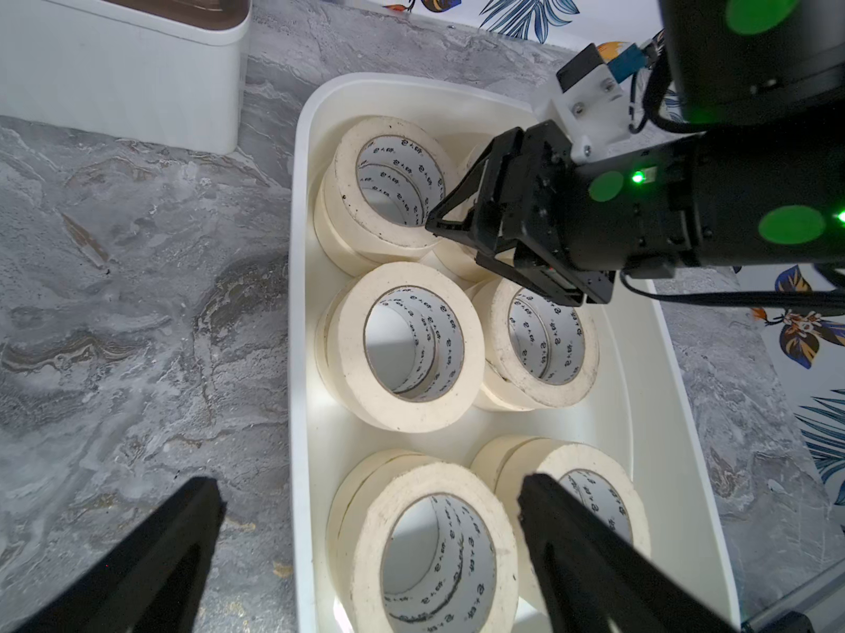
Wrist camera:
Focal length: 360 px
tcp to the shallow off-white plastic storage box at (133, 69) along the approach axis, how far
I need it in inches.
8.1

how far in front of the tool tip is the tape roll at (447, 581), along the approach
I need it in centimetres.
8.1

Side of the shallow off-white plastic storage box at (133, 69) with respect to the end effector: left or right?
left

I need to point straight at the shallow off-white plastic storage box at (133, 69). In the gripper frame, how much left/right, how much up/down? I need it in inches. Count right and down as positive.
(-6.1, -4.2)

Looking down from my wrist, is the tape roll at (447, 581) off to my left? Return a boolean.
false

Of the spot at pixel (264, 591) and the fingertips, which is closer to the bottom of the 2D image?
the spot at pixel (264, 591)

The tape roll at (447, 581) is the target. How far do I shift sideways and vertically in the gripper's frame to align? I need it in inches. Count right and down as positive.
(2.2, 8.0)

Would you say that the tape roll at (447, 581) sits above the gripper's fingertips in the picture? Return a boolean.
false

